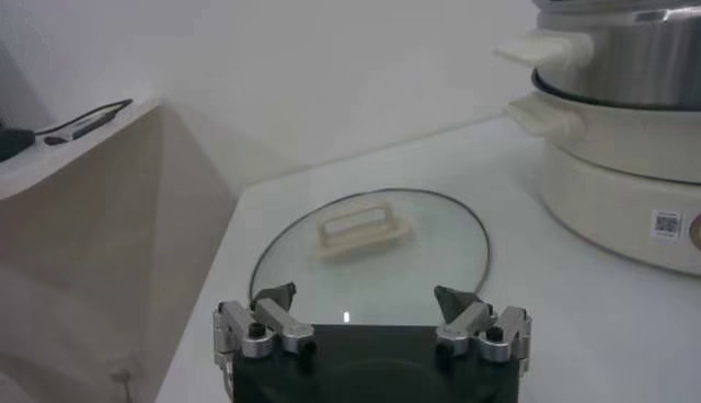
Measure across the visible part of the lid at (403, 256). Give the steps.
Actual span ≈ 28.2 cm
Edge pixels: (261, 256), (490, 256)
Apparent span = 490 − 261 = 229 px
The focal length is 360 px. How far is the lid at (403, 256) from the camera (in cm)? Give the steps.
Distance from the camera = focal length × actual span ÷ apparent span = 360 × 28.2 ÷ 229 = 44.3 cm
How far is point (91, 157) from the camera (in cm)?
64.5
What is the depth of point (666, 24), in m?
0.217
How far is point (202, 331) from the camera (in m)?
0.386
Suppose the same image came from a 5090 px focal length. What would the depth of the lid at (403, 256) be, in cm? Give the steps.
Distance from the camera = focal length × actual span ÷ apparent span = 5090 × 28.2 ÷ 229 = 626.8 cm
